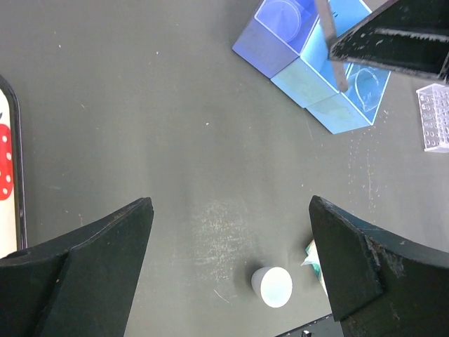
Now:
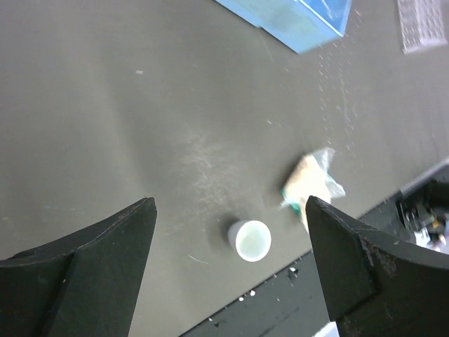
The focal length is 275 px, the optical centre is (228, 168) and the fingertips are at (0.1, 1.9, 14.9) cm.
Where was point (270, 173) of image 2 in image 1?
[297, 230]
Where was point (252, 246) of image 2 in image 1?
[275, 292]
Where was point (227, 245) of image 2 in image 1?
[250, 288]
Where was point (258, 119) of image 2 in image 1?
[293, 181]
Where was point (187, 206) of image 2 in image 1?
[221, 242]
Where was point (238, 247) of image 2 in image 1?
[261, 290]
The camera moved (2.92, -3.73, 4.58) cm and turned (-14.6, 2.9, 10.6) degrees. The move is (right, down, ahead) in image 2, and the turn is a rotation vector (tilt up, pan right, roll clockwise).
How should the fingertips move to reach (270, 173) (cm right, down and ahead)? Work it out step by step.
In image 1: (297, 230)
Lens distortion: small
With the camera's turn undone = (297, 230) rotated by (14.6, -2.9, -10.6) degrees = (285, 147)
Disparity in y = 147 − 173 = -26 px
Pixels from centre = 147 − 168 = -21 px
Depth = (focal length × move down − pixels from centre × move ahead) / disparity = (275 × (-3.73) − (-21) × 4.58) / (-26) = (-1025.75 − (-96.18)) / (-26) = -929.57 / (-26) = 35.8 cm
Right of the camera = (x − centre x) × depth / focal length = (270 − 228) × 35.8 / 275 = 5.5 cm
Down from the camera = (y − centre y) × depth / focal length = (173 − 168) × 35.8 / 275 = 0.7 cm
From the fingertips = (right, down, depth) − fingertips = (5.5, 0.7, 35.8) − (0.1, 1.9, 14.9) = (5.4, -1.2, 20.9) cm
Would the fingertips close on that exact spot? no
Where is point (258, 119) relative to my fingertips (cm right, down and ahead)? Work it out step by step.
In image 1: (293, 181)
Lens distortion: small
With the camera's turn undone = (293, 181) rotated by (14.6, -2.9, -10.6) degrees = (275, 99)
Disparity in y = 99 − 119 = -20 px
Pixels from centre = 99 − 168 = -69 px
Depth = (focal length × move down − pixels from centre × move ahead) / disparity = (275 × (-3.73) − (-69) × 4.58) / (-20) = (-1025.75 − (-316.02)) / (-20) = -709.73 / (-20) = 35.5 cm
Right of the camera = (x − centre x) × depth / focal length = (258 − 228) × 35.5 / 275 = 3.9 cm
Down from the camera = (y − centre y) × depth / focal length = (119 − 168) × 35.5 / 275 = -6.3 cm
From the fingertips = (right, down, depth) − fingertips = (3.9, -6.3, 35.5) − (0.1, 1.9, 14.9) = (3.8, -8.2, 20.6) cm
Would the fingertips close on that exact spot? no
